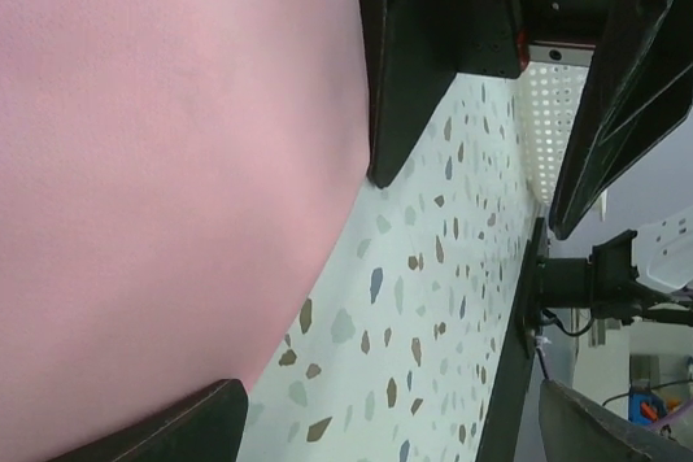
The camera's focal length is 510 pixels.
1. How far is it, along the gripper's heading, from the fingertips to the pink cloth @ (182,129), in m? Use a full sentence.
For the fingertips to be even with the pink cloth @ (182,129), the arm must advance 0.048 m.
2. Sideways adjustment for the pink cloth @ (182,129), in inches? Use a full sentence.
To be in line with the pink cloth @ (182,129), the fingertips should slide 2.2 in to the left.
